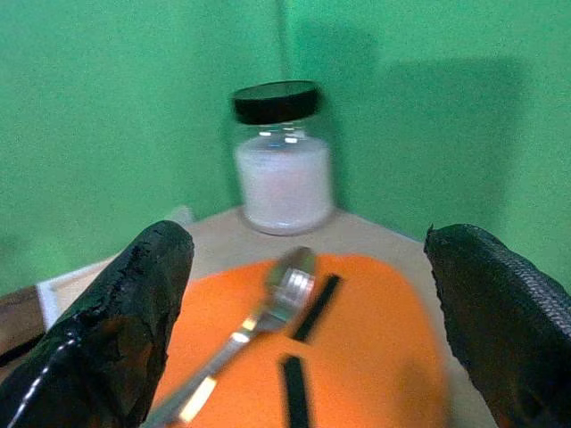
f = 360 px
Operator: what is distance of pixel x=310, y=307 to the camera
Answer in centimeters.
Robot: Maybe 29.9 centimeters.
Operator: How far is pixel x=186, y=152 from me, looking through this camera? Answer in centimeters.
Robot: Depth: 41.6 centimeters.
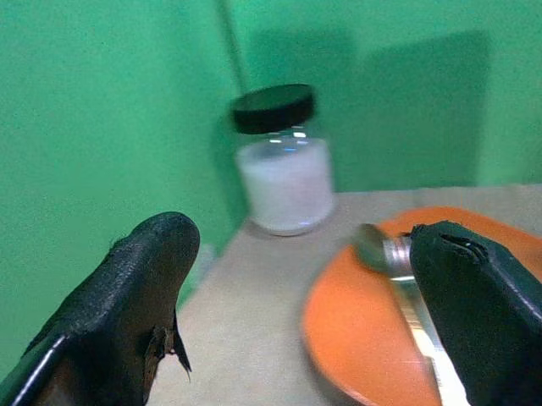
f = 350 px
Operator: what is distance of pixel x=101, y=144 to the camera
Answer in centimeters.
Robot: Maybe 25.8 centimeters.
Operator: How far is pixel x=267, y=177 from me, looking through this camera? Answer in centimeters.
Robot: Depth: 37.8 centimeters.
